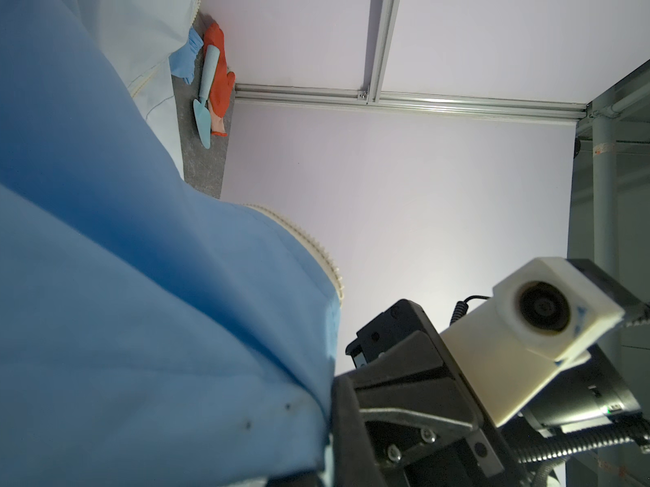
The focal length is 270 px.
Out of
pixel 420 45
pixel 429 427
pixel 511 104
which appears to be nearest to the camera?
pixel 429 427

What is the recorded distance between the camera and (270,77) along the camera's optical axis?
74.0 cm

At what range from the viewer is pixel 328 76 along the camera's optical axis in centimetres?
71.6

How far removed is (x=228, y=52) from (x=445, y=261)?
0.747 metres

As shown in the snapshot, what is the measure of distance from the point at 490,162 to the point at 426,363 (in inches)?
30.61

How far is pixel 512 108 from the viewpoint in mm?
725

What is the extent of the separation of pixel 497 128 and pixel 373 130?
32.8 centimetres

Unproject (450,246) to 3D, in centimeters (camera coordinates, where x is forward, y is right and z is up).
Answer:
(74.2, 33.4, -0.8)

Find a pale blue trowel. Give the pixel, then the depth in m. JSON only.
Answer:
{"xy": [204, 85], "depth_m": 0.562}

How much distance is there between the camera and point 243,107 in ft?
2.608

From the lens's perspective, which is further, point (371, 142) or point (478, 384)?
point (371, 142)

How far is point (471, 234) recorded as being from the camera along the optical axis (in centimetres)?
74.0

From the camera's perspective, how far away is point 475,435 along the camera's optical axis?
0.116m

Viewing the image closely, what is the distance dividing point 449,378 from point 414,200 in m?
0.677

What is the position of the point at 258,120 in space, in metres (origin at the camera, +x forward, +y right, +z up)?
(0.791, -0.195, 0.336)

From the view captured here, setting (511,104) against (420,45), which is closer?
(420,45)

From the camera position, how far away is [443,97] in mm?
730

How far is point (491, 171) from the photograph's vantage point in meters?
0.744
